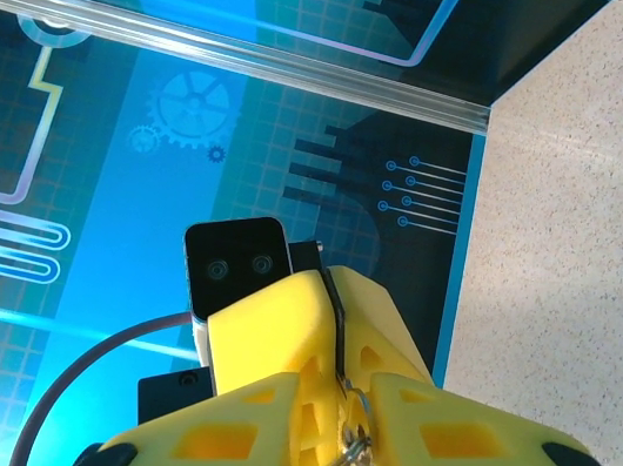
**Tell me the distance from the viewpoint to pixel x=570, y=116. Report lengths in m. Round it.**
0.50 metres

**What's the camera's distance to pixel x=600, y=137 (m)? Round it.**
0.44 metres

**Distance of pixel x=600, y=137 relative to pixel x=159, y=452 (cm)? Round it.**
50 centimetres

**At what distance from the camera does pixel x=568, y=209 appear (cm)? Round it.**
46 centimetres

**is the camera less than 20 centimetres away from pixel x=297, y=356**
yes

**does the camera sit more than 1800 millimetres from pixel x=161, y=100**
no

